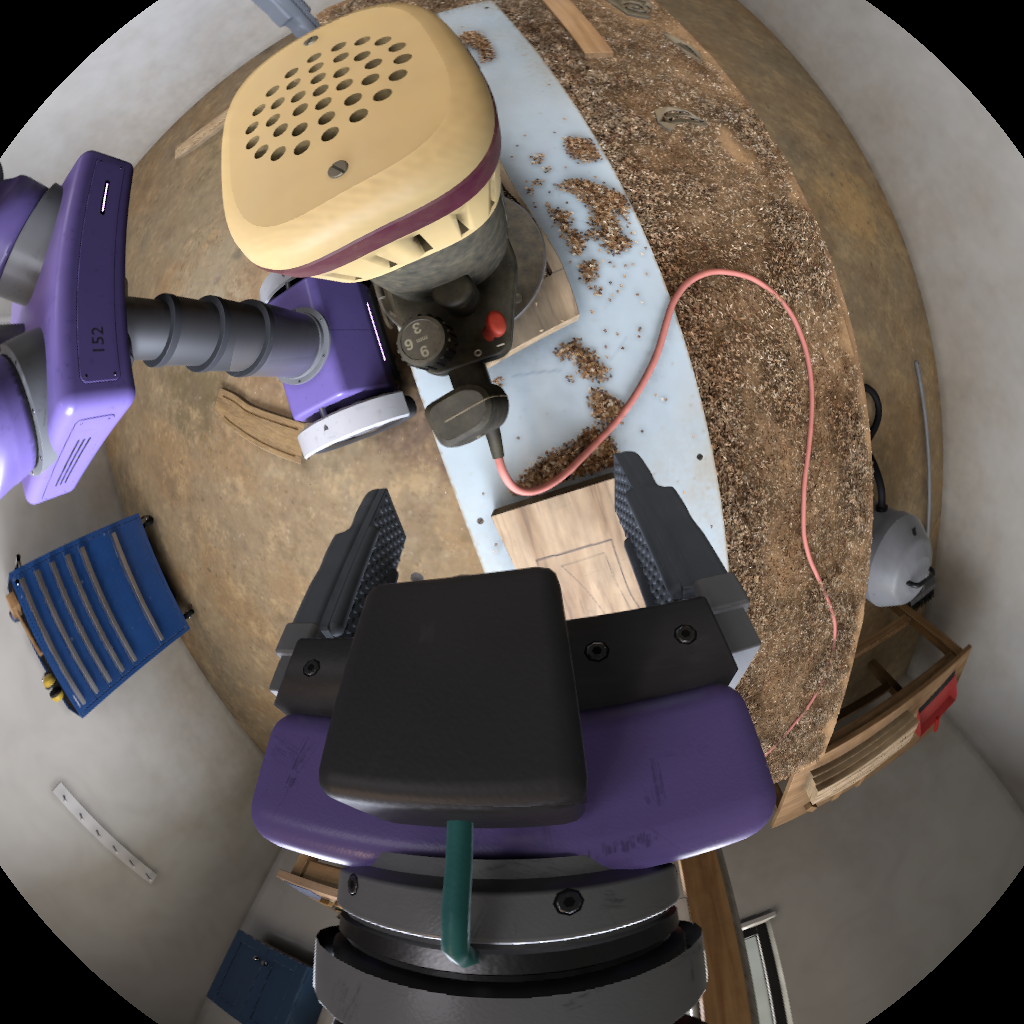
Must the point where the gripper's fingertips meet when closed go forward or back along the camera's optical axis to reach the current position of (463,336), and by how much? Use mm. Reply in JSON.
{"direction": "forward", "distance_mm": 93}

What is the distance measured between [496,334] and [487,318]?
0.041ft

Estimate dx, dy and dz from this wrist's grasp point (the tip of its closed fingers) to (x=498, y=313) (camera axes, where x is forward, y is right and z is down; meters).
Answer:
(0.062, -0.005, -0.122)

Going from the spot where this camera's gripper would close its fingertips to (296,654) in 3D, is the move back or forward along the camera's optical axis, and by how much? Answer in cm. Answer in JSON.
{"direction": "back", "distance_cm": 8.5}

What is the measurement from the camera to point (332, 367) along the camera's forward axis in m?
0.768

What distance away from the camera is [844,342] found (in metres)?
0.313

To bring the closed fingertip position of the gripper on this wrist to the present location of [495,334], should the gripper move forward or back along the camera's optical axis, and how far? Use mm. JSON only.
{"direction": "forward", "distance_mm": 68}

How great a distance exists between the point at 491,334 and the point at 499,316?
0.014 m

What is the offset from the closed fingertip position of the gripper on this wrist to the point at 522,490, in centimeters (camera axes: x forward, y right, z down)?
(17.1, 1.3, -1.3)

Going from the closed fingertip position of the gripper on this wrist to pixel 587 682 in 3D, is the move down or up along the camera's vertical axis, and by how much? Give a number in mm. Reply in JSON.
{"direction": "down", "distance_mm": 36}

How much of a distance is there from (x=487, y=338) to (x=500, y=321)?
26mm

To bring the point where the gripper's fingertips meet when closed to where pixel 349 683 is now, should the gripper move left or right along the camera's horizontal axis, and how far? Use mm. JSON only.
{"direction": "left", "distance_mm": 18}

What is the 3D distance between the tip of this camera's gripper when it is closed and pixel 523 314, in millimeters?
238

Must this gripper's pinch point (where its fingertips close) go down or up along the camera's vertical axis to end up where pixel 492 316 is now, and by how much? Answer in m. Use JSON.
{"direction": "up", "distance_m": 0.120}

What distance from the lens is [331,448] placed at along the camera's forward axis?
103.5 cm

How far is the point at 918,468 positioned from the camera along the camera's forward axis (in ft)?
3.239

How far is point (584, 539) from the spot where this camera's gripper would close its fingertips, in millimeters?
231

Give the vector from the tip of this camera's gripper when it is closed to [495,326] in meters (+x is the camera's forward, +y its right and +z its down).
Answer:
(0.063, -0.007, -0.113)

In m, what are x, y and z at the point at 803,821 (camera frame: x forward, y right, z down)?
(0.986, 1.444, 1.533)

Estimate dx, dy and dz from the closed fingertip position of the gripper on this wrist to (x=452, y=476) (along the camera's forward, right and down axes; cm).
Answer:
(23.7, -6.0, -3.2)
